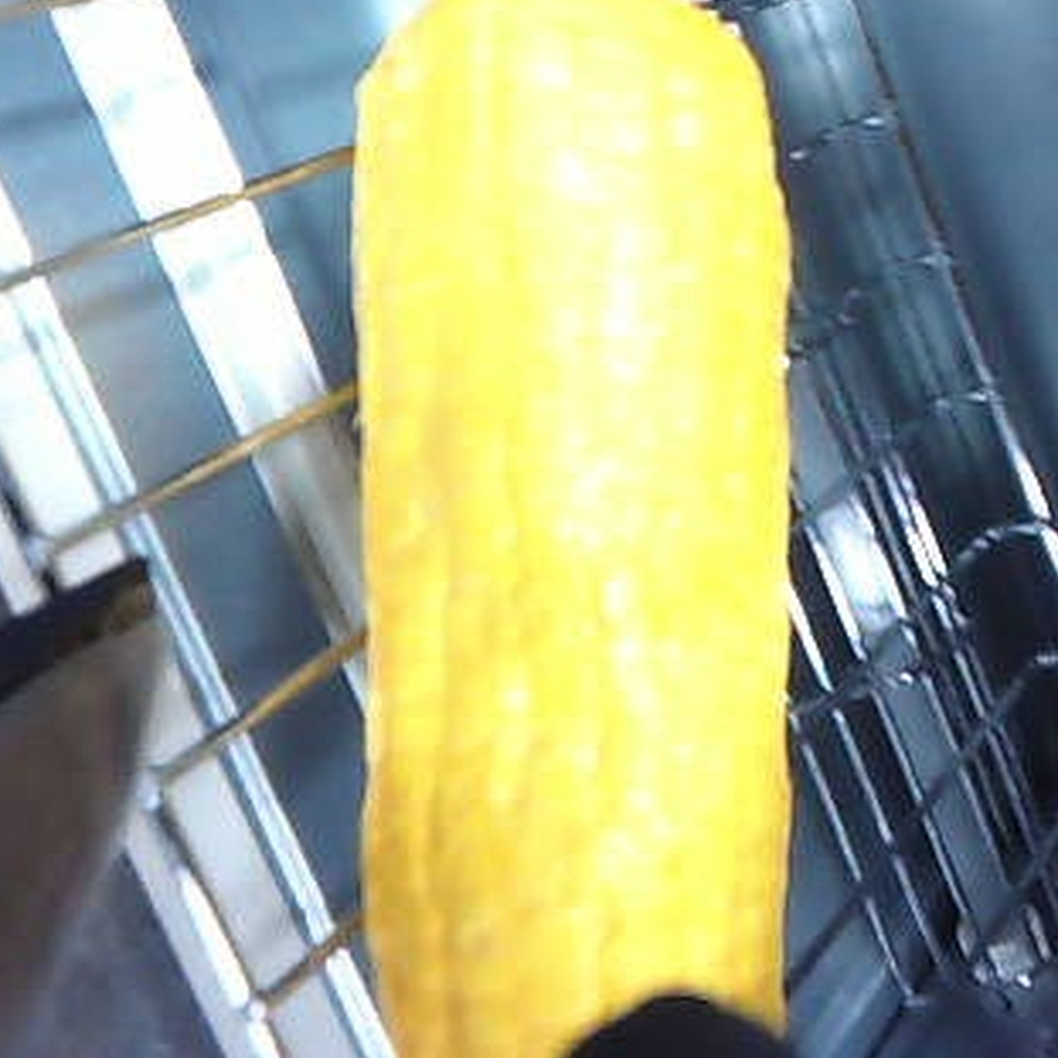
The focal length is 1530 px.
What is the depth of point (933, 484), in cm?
31.1
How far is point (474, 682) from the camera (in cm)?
11.1
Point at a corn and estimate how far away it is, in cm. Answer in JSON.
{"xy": [569, 549], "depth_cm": 11.5}
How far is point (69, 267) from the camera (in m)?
0.194
